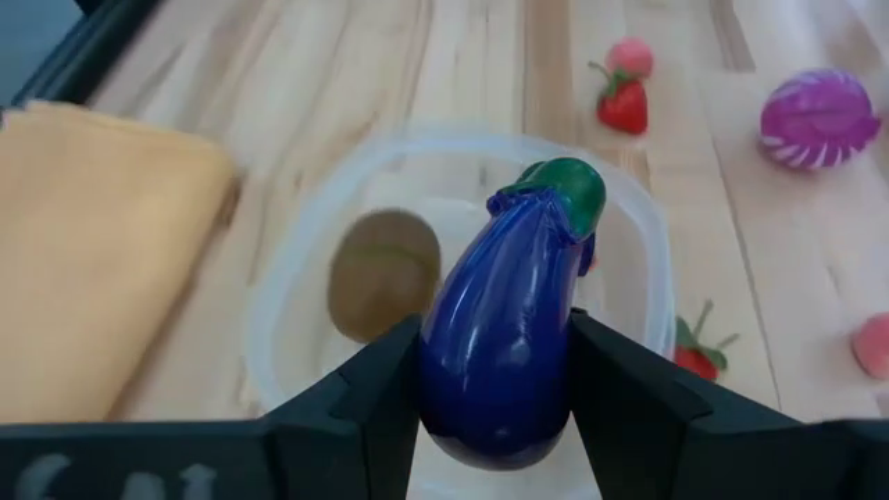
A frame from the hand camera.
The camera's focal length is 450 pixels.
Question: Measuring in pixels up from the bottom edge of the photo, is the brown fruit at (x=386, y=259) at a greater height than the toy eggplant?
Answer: yes

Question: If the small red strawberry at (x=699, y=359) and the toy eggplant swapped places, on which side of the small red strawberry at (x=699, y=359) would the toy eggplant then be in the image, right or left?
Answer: right

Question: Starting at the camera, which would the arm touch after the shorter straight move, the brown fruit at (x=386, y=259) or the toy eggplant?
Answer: the toy eggplant

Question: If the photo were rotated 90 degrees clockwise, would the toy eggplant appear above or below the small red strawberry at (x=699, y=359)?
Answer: above

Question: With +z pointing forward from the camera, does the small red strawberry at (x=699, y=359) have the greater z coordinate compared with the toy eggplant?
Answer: yes

